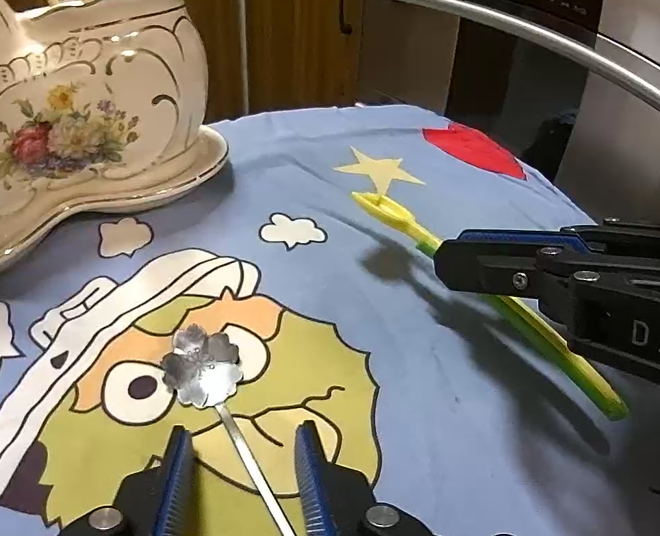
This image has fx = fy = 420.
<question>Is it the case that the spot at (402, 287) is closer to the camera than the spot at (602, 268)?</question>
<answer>no</answer>
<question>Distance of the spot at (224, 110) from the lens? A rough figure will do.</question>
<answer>I'd say 43 inches.</answer>
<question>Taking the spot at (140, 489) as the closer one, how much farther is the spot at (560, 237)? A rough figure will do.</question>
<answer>By about 2 inches.</answer>
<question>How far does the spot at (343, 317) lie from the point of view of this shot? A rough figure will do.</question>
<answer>The spot at (343, 317) sits about 7 inches away.</answer>
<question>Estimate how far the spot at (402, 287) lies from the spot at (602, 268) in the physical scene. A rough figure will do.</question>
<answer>Around 4 inches.</answer>
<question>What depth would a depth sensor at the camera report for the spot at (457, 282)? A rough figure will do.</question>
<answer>It's about 6 inches away.</answer>
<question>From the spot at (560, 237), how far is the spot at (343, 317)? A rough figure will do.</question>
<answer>Around 4 inches, point to point.</answer>
